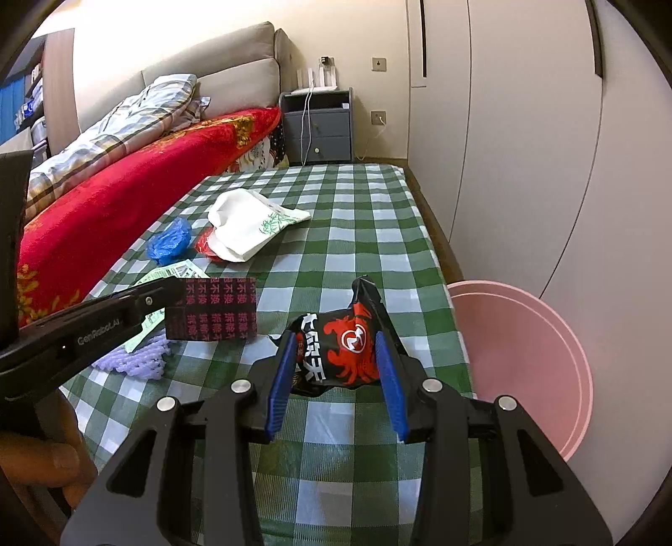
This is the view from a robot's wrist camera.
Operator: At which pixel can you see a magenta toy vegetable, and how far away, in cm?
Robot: I'd need a view that shows the magenta toy vegetable, and this one doesn't.
Operator: Where in the image do you see the pink bin, and how far from the camera (in cm)?
Robot: <525, 357>, 27.7 centimetres
Operator: The surface at <356, 113> and the surface at <537, 376>: which is further from the camera? Reply in plain English.
Robot: The surface at <356, 113> is further.
